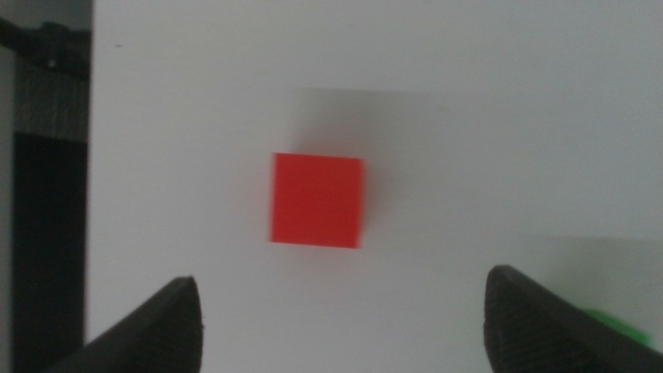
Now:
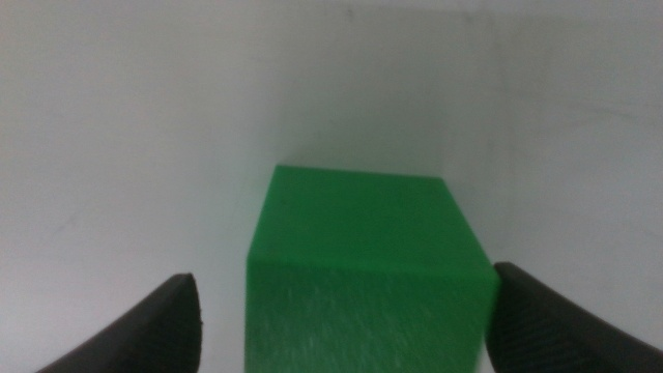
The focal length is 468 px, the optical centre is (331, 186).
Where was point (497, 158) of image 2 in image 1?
[637, 304]
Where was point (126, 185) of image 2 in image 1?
[465, 316]
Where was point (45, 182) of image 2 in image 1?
[428, 314]
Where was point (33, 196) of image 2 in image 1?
[422, 320]
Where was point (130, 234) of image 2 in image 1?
[463, 341]
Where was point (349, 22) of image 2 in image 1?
[566, 246]
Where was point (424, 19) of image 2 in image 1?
[597, 245]
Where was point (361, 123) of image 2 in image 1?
[573, 288]
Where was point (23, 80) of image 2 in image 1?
[429, 268]
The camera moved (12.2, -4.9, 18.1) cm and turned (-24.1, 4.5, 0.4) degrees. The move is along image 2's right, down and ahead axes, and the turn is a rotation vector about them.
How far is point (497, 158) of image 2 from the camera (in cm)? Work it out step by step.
Same point in image 1: (637, 304)
Lens distortion: small
Without the rotation = (637, 304) rotated by (24.1, -4.5, -0.4) degrees = (583, 101)
Disparity in x = 583 − 497 = 86 px
Pixels from centre = 583 − 331 = 252 px
Depth = (focal length × move right − pixels from centre × move ahead) / disparity = (468 × 12.2 − 252 × 18.1) / 86 = (5709.6 − 4561.2) / 86 = 1148.4 / 86 = 13.4 cm
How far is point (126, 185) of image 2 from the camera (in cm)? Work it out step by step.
Same point in image 1: (465, 316)
Lens distortion: small
Without the rotation = (465, 316) rotated by (24.1, -4.5, -0.4) degrees = (423, 114)
Disparity in x = 423 − 126 = 297 px
Pixels from centre = 423 − 331 = 92 px
Depth = (focal length × move right − pixels from centre × move ahead) / disparity = (468 × 12.2 − 92 × 18.1) / 297 = (5709.6 − 1665.2) / 297 = 4044.4 / 297 = 13.6 cm
